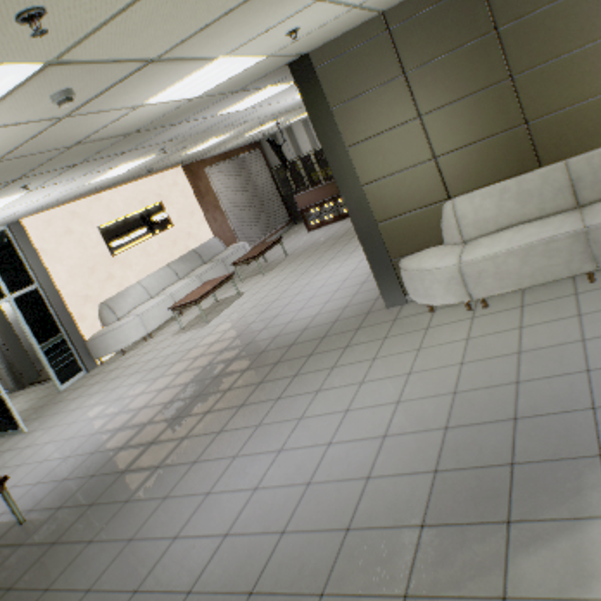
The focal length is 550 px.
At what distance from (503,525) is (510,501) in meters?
0.19

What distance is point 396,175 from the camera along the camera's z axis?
260 inches

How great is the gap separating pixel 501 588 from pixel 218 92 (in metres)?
5.60

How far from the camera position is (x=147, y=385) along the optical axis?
851 centimetres

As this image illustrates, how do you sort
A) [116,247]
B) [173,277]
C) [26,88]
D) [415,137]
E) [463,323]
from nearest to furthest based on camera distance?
1. [26,88]
2. [463,323]
3. [415,137]
4. [116,247]
5. [173,277]

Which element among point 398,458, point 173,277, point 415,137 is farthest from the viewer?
point 173,277

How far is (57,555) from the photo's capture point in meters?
4.79

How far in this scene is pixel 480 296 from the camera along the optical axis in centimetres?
591

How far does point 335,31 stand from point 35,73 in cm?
370

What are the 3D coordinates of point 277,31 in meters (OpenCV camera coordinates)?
(-0.20, -2.32, 4.70)

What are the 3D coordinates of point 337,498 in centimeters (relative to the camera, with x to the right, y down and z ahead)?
(26, 138, 394)

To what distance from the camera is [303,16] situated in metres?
4.56

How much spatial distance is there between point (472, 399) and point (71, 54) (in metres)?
3.68

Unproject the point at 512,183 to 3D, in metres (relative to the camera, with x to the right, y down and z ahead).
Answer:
(2.30, -1.28, 6.05)

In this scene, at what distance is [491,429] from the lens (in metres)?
3.96

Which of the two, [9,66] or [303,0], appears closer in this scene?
[9,66]

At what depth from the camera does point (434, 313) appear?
6.46m

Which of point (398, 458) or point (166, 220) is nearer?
point (398, 458)

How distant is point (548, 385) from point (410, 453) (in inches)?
45.2

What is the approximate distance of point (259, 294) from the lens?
11410mm

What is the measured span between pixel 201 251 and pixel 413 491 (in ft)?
39.8

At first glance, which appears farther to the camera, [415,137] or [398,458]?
[415,137]

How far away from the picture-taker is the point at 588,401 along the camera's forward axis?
12.5ft
